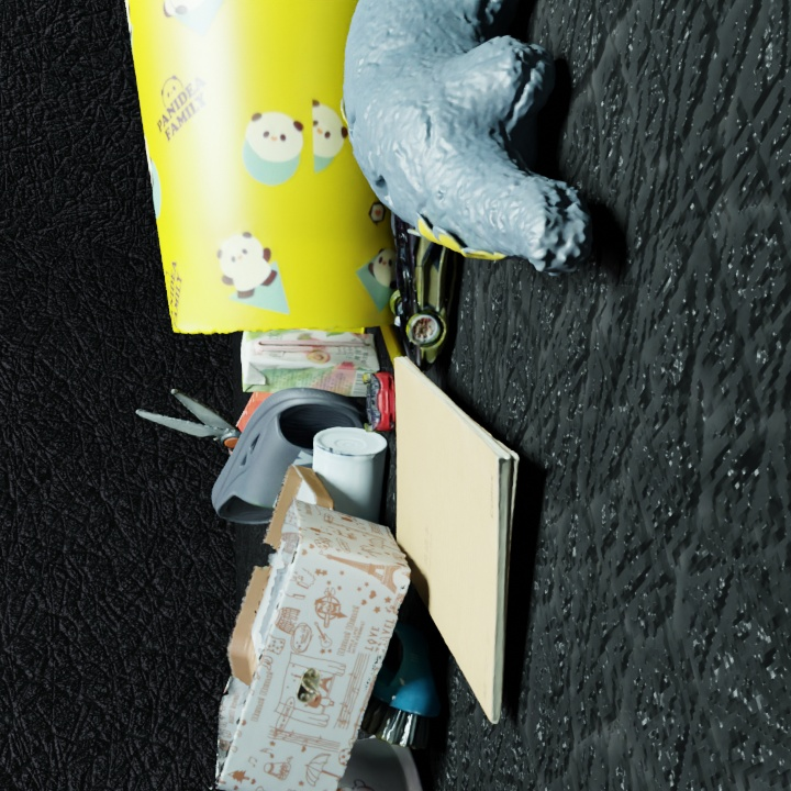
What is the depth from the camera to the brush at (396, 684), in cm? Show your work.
Opposite edges: (419, 629), (380, 740)
True size across the line of sight ≈ 8.3 cm
Apparent size = √((419 − 380)² + (740 − 629)²) = 118 px
Focal length ≈ 1010 px
Distance from the camera = focal length × true size / apparent size = 1010 × 8.3 / 118 = 71.0 cm
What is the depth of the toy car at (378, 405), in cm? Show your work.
Opposite edges: (380, 371), (381, 432)
True size across the line of sight ≈ 4.9 cm
Apparent size = √((381 − 380)² + (432 − 371)²) = 61 px
Distance from the camera = focal length × true size / apparent size = 1010 × 4.9 / 61 = 81.1 cm
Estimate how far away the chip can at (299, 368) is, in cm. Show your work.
Opposite edges: (240, 369), (379, 369)
True size across the line of sight ≈ 14.3 cm
Apparent size = 379 − 240 = 139 px
Distance from the camera = focal length × true size / apparent size = 1010 × 14.3 / 139 = 103.9 cm
